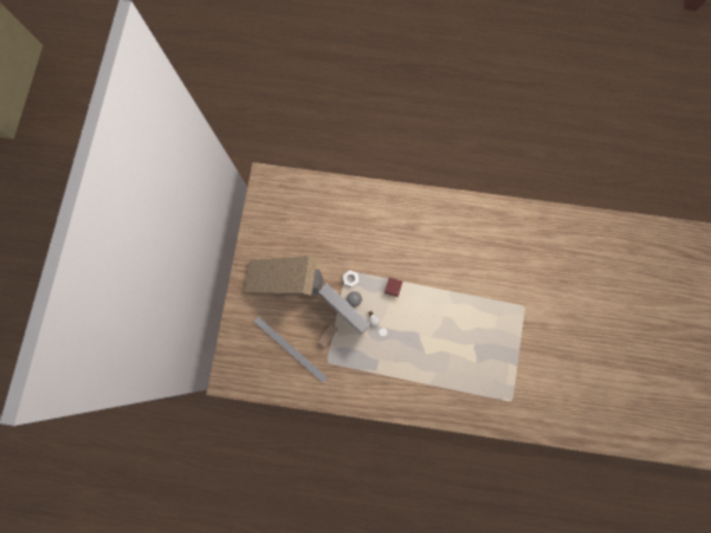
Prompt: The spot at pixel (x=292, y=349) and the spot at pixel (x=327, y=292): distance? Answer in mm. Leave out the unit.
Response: 203

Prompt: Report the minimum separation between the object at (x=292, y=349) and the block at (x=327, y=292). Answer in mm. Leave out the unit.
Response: 141

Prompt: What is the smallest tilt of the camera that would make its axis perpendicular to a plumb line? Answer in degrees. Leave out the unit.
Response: 78

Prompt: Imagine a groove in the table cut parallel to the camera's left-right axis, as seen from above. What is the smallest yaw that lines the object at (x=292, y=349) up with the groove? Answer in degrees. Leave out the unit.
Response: 40

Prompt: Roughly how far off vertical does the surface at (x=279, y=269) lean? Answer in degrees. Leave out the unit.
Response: 50

